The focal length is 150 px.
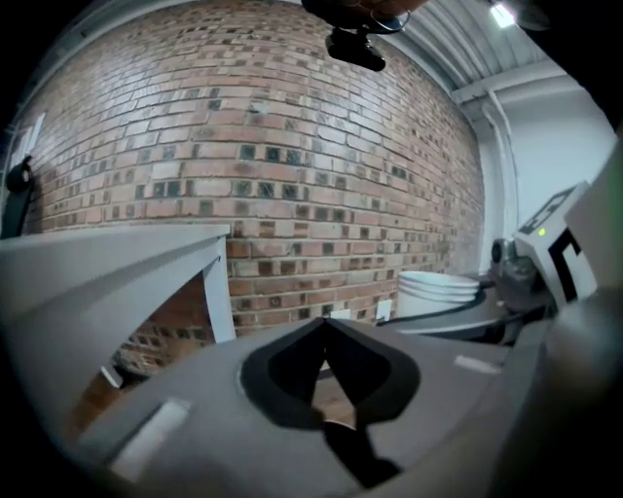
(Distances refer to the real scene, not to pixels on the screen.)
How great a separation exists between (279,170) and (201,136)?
0.265 metres

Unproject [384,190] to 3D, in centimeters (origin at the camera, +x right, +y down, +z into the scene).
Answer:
(27.5, -23.4, 54.6)

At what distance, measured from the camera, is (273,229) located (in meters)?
0.422

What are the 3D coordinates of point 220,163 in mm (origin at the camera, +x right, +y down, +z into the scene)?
(-272, -237, 340)

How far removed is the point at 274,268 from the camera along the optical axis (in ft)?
1.443

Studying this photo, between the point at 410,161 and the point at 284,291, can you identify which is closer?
the point at 284,291

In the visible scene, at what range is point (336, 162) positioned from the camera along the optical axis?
1.508 ft

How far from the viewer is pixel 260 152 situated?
0.373 m

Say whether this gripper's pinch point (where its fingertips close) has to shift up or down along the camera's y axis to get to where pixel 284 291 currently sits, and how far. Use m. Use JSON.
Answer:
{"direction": "down", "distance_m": 0.091}

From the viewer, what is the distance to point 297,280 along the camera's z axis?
471 millimetres

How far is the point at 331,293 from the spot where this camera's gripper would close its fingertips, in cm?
43.2

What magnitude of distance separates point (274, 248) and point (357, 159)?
1.430 feet

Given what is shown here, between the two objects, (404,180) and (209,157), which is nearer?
(209,157)

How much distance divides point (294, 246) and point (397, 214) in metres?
0.469

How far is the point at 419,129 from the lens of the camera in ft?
1.935

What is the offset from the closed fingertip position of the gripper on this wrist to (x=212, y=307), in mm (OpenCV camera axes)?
(-270, 100, 201)

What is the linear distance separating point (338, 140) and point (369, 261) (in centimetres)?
46.9

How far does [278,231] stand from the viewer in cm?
42.9

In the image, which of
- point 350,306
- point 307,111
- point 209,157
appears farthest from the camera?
point 350,306

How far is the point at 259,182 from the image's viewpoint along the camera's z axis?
38.8cm

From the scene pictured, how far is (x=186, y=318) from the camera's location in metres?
0.352

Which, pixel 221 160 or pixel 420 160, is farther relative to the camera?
pixel 420 160

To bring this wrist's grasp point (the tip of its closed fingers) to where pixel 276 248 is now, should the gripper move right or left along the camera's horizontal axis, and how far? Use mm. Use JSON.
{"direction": "left", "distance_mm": 128}

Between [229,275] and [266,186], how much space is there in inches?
11.26

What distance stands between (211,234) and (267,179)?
256 mm

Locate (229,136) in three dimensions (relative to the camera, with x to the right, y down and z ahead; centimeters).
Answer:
(-25.6, -32.5, 33.2)

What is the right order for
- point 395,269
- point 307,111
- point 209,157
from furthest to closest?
point 395,269 → point 307,111 → point 209,157
